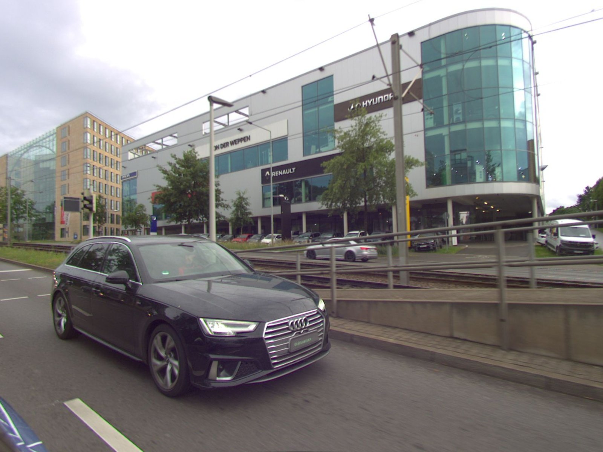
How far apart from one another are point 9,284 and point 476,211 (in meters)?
52.1

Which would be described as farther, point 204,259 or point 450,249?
point 450,249

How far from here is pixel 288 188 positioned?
58552 millimetres

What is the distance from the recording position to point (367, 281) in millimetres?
12180

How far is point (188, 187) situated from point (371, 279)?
32.7 meters

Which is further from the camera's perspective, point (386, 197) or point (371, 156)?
point (371, 156)

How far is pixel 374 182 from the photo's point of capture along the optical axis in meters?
29.0

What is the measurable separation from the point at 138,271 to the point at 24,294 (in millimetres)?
6100

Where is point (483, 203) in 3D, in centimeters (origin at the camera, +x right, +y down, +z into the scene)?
(2210, -271, 4559)

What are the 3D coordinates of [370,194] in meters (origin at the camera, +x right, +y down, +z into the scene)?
(5.02, -2.21, 27.19)

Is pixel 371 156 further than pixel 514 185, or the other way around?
pixel 514 185

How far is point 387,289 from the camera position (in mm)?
10275

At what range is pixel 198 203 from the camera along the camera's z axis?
141 feet

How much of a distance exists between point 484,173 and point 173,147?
49.7 m

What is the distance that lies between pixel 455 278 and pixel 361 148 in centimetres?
1636

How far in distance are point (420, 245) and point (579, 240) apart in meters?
10.6

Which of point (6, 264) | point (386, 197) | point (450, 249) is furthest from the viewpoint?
point (450, 249)

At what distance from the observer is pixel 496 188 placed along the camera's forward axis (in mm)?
33456

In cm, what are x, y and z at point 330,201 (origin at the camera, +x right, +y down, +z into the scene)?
(228, -188, 2928)

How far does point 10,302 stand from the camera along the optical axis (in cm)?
820

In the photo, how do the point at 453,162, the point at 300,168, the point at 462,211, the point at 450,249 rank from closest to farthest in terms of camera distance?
the point at 450,249, the point at 453,162, the point at 300,168, the point at 462,211

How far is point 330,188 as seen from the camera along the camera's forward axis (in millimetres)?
28819

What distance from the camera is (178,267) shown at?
512cm
